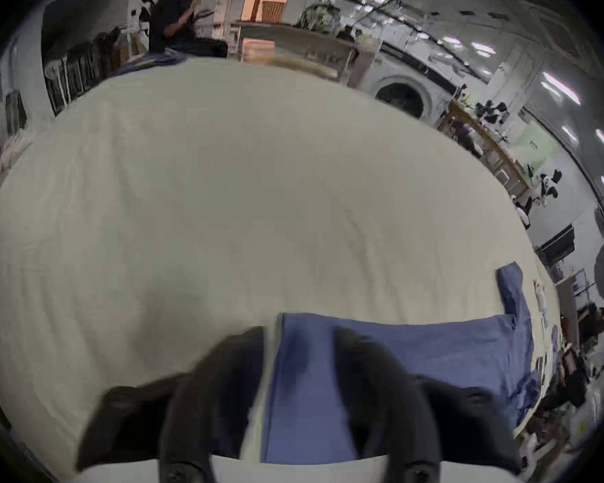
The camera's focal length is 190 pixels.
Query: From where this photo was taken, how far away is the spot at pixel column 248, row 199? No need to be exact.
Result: 21 centimeters.
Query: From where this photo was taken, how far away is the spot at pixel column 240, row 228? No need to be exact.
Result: 20 centimeters.
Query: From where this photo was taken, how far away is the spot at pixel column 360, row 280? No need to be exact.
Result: 20 centimeters.
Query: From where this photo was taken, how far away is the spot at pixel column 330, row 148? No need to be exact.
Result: 29 centimeters.
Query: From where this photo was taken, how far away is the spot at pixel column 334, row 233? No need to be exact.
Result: 22 centimeters.
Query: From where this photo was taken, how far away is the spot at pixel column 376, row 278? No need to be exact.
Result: 21 centimeters.
